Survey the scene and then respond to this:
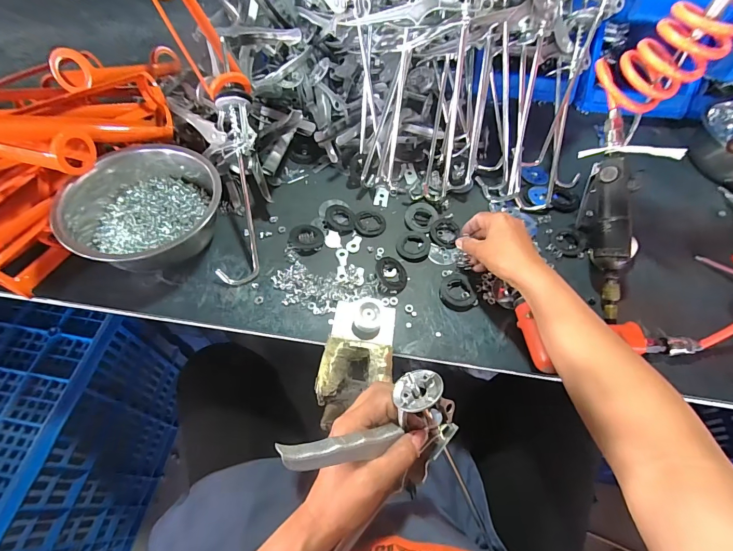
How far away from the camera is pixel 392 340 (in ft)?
1.45

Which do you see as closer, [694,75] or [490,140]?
[694,75]

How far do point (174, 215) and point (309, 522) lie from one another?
414mm

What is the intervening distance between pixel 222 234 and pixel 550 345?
1.442ft

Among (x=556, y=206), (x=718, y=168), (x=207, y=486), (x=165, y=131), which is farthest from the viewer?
(x=718, y=168)

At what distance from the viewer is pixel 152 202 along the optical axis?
508 mm

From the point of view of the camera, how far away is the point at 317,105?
0.56 metres

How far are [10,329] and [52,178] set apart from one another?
0.32 metres

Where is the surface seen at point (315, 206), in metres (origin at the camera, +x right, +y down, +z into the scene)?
(-0.078, -0.105, 0.558)

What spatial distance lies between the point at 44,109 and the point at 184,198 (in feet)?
0.66

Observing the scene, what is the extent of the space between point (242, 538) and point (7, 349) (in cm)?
52.6

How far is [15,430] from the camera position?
55.0cm

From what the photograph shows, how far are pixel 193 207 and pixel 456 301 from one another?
0.38 metres

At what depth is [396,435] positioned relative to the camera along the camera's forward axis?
29.7 centimetres

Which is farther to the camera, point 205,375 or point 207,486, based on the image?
point 205,375

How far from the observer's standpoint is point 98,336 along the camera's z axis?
2.011 ft

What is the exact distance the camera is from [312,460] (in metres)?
0.26

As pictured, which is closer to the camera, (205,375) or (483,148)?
(205,375)

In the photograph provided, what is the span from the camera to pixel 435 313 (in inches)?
18.49

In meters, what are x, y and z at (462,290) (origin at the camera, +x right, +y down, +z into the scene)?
(0.128, 0.020, 0.488)

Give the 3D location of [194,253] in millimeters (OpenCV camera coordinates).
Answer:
(-225, -29, 478)

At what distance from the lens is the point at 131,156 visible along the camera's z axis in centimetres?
45.7

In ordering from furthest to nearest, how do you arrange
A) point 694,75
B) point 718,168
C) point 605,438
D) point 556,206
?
point 718,168
point 556,206
point 694,75
point 605,438
